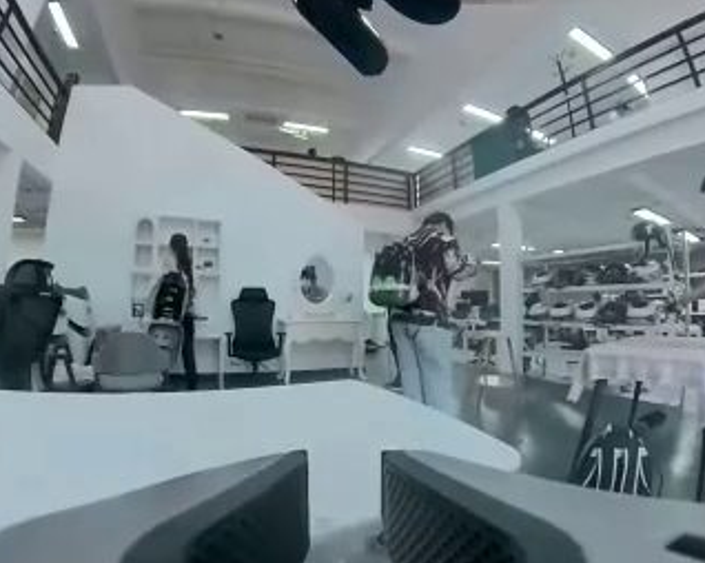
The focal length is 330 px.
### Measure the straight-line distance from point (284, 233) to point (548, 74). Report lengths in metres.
roughly 4.12 m

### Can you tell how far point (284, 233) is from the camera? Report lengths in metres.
roughly 3.73 m

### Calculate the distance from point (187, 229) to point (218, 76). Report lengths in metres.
roughly 3.41 m

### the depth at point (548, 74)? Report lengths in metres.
roughly 3.79 m

